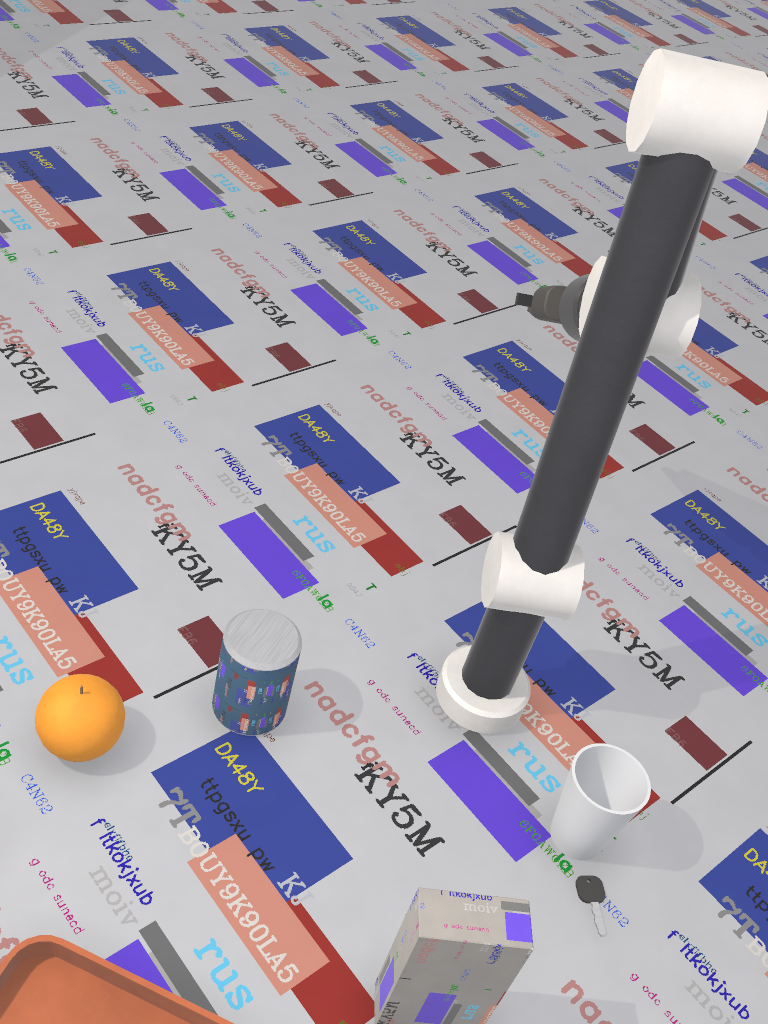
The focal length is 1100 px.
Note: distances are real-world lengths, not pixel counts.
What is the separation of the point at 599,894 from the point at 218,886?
35.2 centimetres

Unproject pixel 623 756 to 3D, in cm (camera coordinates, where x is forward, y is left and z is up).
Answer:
(103.1, -22.4, -22.8)

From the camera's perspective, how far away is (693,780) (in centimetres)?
115.0

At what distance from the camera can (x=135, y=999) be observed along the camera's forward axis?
87.2 cm

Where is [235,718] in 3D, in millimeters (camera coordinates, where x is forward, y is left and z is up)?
(1057, 142, -198)

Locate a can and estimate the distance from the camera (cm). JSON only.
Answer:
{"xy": [256, 671], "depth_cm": 100.5}

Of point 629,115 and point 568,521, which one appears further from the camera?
point 568,521

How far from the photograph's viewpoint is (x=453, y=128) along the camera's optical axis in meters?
2.237

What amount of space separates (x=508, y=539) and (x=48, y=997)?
0.540 metres

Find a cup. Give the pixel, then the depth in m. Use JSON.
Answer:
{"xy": [607, 788], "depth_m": 1.056}

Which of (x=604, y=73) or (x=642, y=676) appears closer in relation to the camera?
(x=642, y=676)

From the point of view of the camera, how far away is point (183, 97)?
208.3cm

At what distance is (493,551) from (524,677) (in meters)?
0.184

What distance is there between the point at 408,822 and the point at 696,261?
4.447 ft

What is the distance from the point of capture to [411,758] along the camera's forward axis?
1097mm

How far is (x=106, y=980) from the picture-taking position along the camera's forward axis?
876 millimetres

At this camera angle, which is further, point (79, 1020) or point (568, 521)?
point (568, 521)

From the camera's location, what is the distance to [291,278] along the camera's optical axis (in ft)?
5.571

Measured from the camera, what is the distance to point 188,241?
171.4cm
